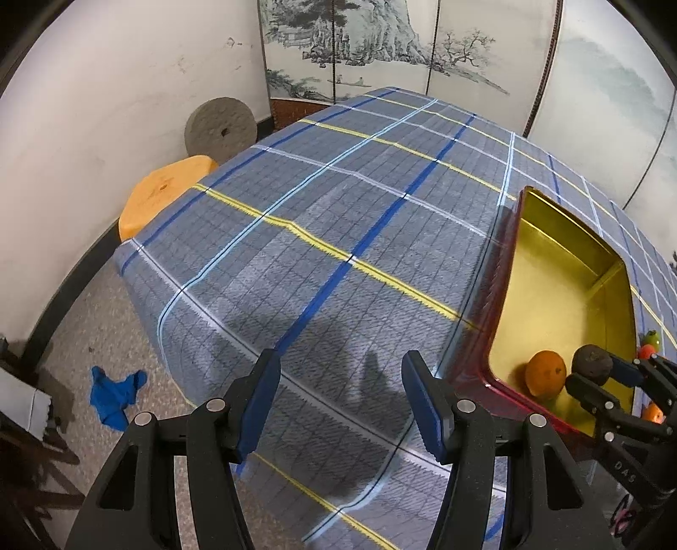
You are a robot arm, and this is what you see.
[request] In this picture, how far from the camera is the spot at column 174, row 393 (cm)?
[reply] Its depth is about 70.4 cm.
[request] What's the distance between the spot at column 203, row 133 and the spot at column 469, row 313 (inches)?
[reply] Around 58.8 in, point to point.
